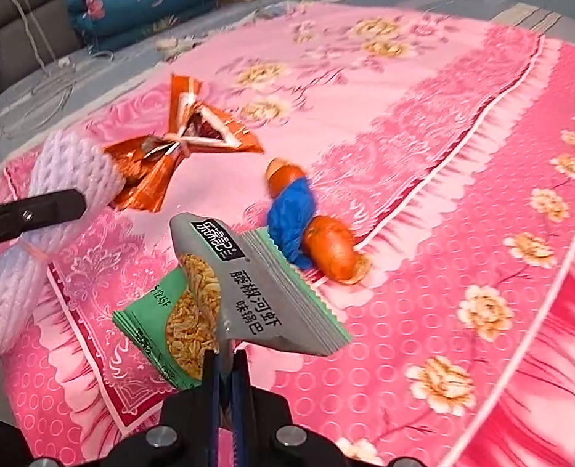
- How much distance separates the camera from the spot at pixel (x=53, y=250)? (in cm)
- ~18.9 cm
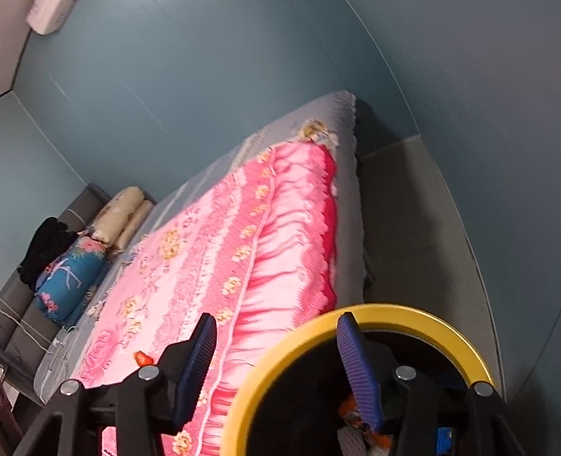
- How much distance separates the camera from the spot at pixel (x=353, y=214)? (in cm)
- ~69.6 cm
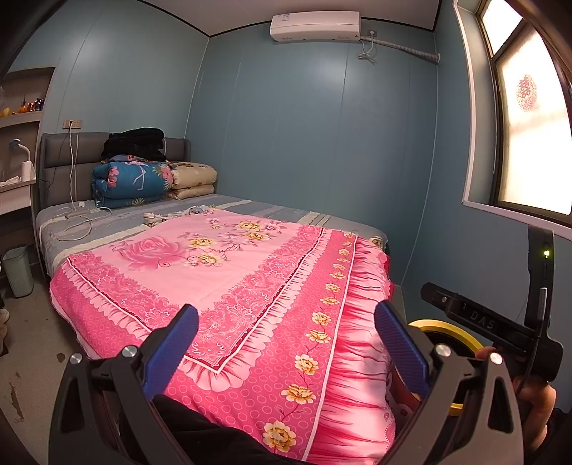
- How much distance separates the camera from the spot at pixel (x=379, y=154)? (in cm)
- ~162.6 cm
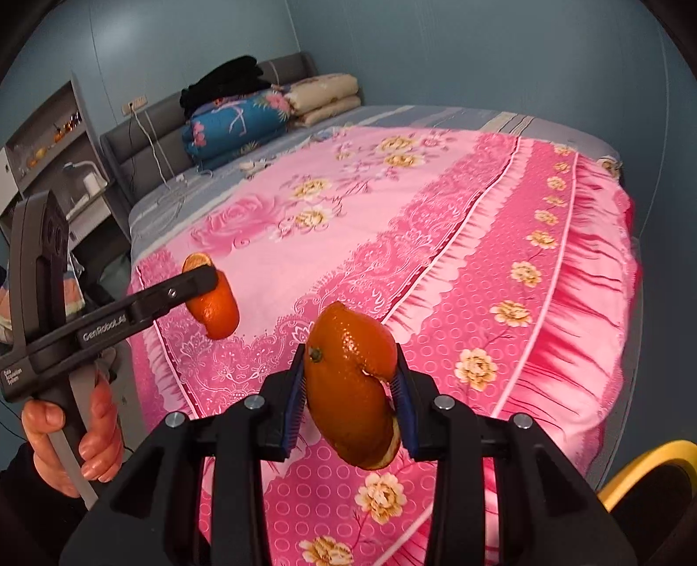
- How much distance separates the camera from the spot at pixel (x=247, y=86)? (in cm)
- ~120.1 cm
